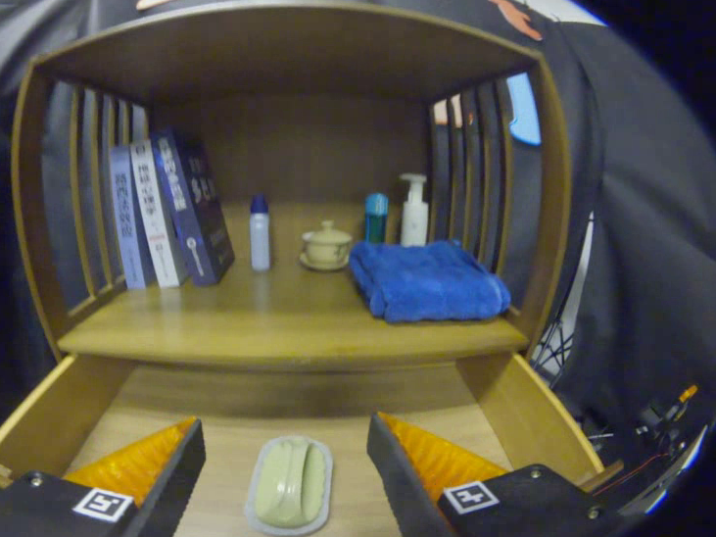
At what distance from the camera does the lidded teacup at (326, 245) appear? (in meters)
0.491 meters
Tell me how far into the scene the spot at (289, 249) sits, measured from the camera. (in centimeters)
59.3 centimeters
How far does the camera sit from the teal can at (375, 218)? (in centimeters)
51.7 centimeters
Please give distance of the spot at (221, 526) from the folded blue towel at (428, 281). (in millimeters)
361 millimeters
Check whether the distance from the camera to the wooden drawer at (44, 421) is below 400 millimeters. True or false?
true
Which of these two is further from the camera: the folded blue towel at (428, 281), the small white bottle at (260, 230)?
the small white bottle
